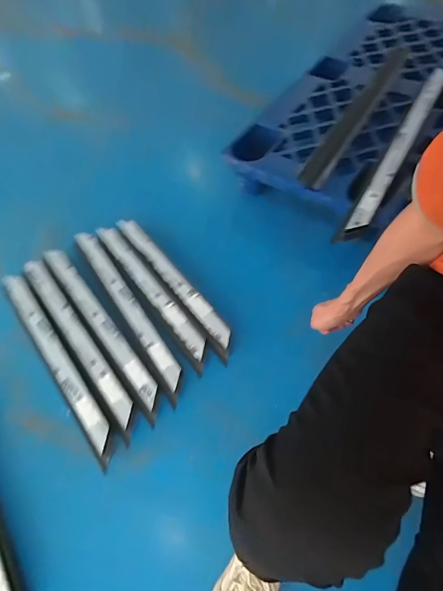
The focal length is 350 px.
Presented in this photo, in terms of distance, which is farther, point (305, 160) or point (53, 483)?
point (305, 160)

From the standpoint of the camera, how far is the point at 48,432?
0.804 metres

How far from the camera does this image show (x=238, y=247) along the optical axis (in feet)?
3.939

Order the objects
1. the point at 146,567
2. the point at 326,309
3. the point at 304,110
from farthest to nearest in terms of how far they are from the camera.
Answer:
the point at 304,110
the point at 146,567
the point at 326,309

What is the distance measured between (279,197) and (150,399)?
0.661m

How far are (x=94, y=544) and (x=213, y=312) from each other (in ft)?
1.855

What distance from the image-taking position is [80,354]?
2.802 feet

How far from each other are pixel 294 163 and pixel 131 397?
0.782m

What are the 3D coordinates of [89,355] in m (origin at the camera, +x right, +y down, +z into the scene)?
(-0.317, 0.146, 0.847)

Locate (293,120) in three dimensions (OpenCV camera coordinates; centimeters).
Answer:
(23.1, -55.8, 112.3)

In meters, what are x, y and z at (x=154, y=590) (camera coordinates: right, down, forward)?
(-0.145, 0.638, 0.733)

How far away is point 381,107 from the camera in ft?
3.567

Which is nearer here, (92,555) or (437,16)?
(92,555)

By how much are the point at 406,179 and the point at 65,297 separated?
961mm

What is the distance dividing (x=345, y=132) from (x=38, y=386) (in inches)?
44.25

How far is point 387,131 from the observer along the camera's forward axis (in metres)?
1.045

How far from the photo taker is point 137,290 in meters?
0.931

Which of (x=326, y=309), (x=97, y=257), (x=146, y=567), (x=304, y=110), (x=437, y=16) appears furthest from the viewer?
(x=437, y=16)

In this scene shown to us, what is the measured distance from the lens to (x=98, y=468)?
766mm

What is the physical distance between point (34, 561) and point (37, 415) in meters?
0.291

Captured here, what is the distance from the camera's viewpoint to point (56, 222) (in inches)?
73.64

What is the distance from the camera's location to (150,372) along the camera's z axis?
2.678 ft
